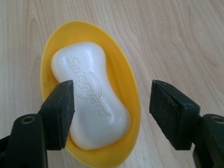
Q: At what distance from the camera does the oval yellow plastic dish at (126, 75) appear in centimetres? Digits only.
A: 13.2
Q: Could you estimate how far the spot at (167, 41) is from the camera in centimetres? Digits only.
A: 20.9
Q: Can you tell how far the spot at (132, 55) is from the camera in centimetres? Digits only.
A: 19.6
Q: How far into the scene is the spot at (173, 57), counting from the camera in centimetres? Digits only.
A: 20.3
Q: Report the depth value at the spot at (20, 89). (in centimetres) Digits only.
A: 16.4
